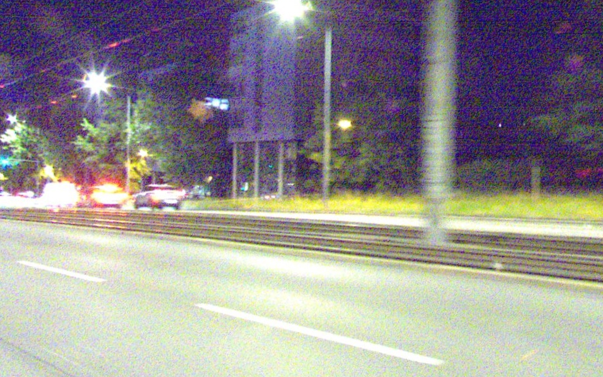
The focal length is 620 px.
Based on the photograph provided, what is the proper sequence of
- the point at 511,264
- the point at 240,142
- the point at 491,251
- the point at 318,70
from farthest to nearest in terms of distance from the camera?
1. the point at 240,142
2. the point at 318,70
3. the point at 491,251
4. the point at 511,264

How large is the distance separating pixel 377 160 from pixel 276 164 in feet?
73.8

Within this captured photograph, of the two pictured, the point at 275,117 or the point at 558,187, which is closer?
the point at 558,187

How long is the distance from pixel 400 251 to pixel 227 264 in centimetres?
377

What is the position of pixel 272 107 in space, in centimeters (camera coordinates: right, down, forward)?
(-278, -804, 6411)

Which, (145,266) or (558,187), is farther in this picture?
(558,187)

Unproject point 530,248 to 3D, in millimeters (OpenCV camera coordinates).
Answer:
(4738, 1219, 12388)

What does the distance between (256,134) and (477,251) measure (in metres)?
56.4

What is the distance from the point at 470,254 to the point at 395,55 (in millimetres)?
58506

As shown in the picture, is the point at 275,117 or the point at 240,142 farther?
the point at 240,142

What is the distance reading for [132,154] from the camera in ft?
215

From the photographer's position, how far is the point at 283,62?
204 feet

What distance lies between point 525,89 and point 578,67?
3646 cm

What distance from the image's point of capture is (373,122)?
44728 mm

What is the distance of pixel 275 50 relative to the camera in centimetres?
6354

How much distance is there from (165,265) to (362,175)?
35448 mm

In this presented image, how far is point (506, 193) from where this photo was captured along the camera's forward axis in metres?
41.8

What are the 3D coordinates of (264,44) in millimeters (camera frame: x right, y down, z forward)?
(-3685, -14502, 65447)

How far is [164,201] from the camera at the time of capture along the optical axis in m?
40.9

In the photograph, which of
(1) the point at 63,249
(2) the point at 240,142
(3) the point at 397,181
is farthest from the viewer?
(2) the point at 240,142

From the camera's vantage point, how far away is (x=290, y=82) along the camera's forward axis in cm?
6109

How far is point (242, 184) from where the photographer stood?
71623mm

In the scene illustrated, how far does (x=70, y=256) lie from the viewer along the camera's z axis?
12.6m
